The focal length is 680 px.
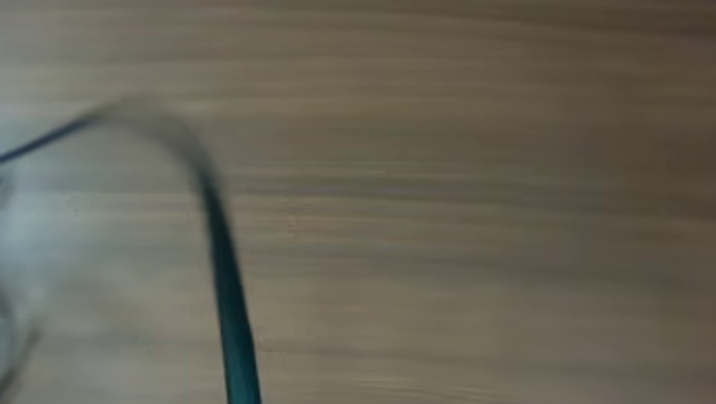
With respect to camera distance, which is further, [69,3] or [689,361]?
[69,3]

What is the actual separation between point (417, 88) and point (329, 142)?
68 mm

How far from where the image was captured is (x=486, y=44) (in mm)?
470

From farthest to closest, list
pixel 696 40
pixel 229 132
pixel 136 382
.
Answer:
pixel 696 40, pixel 229 132, pixel 136 382

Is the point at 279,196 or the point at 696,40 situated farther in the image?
the point at 696,40

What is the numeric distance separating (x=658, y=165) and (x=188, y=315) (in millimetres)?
311

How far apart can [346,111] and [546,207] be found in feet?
0.46

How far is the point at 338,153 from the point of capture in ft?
1.47

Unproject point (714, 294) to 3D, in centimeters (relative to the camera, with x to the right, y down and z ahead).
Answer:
(21.2, 5.7, 44.3)

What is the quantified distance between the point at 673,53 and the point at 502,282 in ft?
0.62

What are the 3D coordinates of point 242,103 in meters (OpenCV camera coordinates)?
(-0.079, -0.067, 0.453)

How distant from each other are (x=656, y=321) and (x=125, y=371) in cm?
32.8

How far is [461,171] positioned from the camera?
1.480ft

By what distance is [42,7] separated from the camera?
0.46 m

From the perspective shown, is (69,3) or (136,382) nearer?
(136,382)

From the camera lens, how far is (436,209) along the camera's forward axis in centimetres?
44.5

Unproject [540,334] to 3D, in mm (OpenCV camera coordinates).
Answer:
(108, 81, 432)

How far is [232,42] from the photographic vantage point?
0.46 meters

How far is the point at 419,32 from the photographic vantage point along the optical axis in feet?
1.54

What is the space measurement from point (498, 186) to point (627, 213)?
0.08m

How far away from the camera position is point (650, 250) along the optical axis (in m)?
0.45

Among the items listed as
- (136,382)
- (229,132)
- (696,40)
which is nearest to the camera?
(136,382)

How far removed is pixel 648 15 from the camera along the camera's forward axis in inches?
18.91
